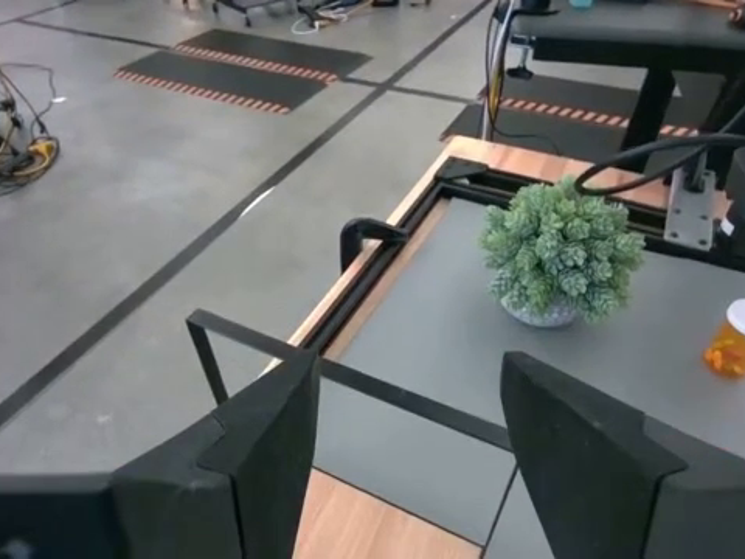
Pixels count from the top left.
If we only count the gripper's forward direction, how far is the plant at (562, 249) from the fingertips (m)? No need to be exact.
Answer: 0.32 m from the fingertips.
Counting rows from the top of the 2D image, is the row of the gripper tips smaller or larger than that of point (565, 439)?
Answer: The row number is smaller for the gripper tips.
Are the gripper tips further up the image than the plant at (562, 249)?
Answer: No.
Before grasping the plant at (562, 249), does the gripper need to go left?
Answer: No
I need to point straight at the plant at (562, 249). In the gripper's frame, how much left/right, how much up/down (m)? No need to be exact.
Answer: The gripper should go 0.16 m right and 0.06 m down.
